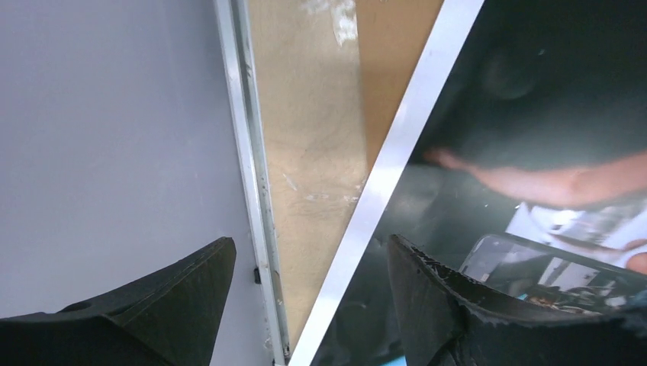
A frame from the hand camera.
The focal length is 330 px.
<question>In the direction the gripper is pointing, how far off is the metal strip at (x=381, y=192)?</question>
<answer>Around 5.0 cm.</answer>
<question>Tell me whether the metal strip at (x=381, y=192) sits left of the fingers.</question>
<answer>No.</answer>
